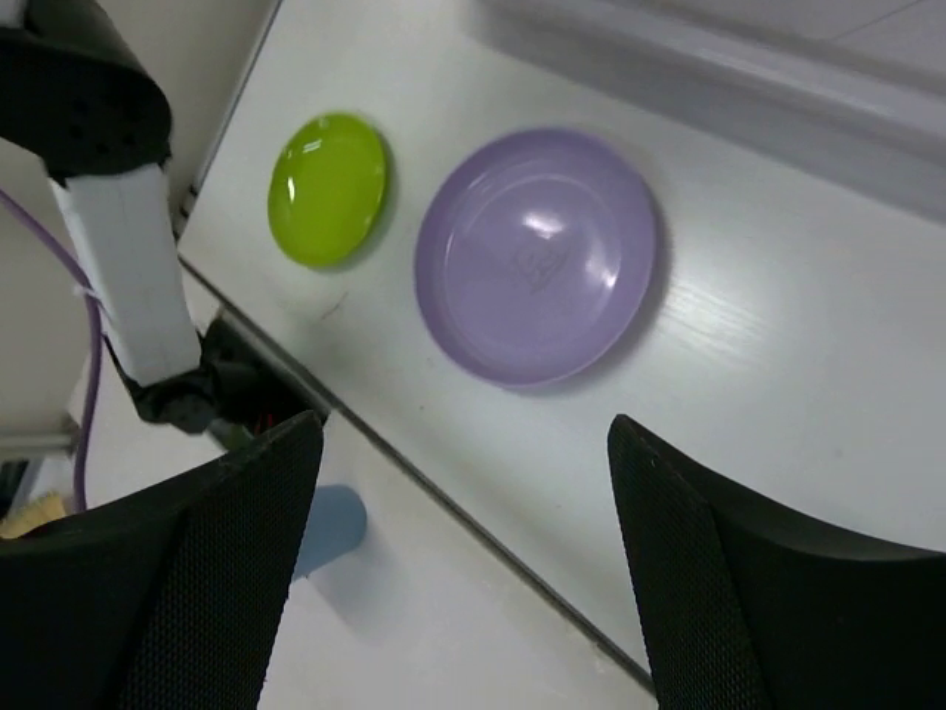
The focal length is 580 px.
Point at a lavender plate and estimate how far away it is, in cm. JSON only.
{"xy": [537, 244], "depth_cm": 45.6}
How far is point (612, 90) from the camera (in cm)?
43.8
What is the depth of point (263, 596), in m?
0.112
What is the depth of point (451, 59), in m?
0.514
